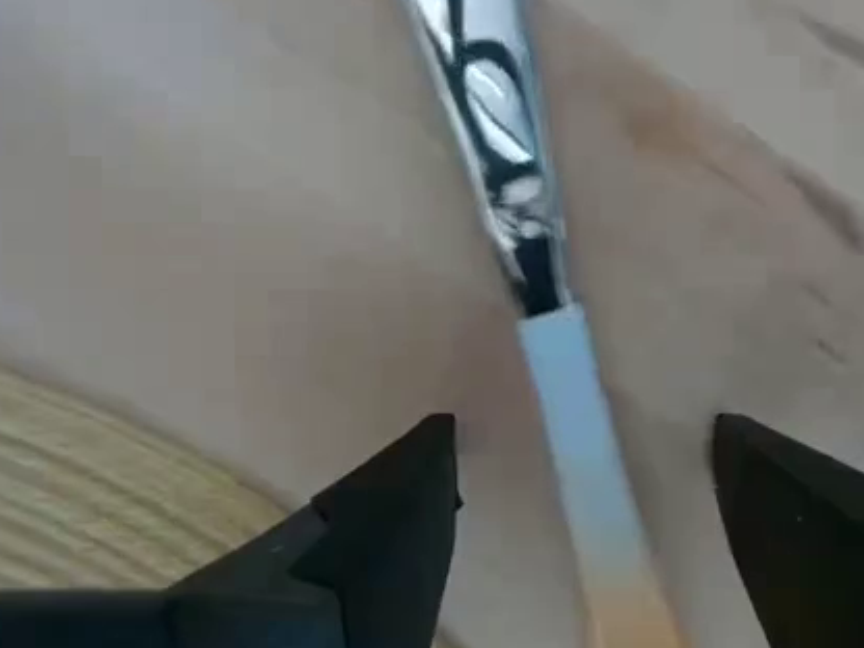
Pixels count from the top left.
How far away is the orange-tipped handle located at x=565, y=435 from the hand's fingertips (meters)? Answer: 0.006
